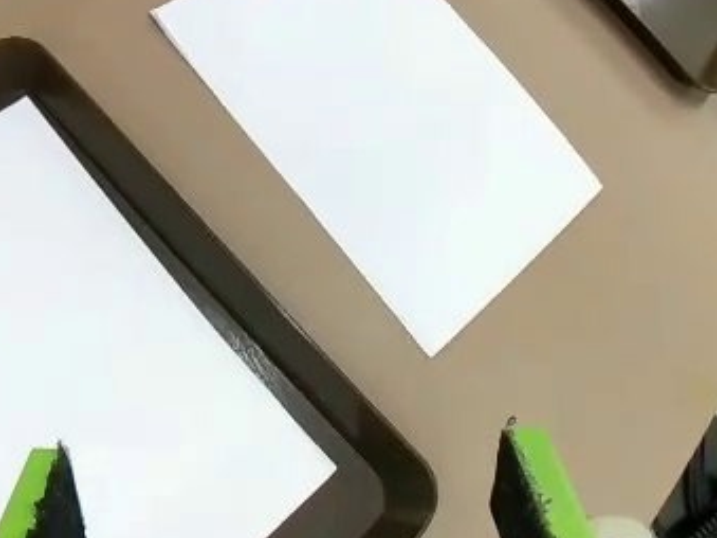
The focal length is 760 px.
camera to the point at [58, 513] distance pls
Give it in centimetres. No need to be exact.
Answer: 12cm.
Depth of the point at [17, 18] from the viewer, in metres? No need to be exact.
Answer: 0.45m.
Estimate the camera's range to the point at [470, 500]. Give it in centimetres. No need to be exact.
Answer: 47cm.
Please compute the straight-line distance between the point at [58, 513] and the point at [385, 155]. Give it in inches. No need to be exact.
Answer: 17in.
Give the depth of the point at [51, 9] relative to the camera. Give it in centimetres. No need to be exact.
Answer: 46cm.
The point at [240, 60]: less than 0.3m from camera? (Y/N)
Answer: N.
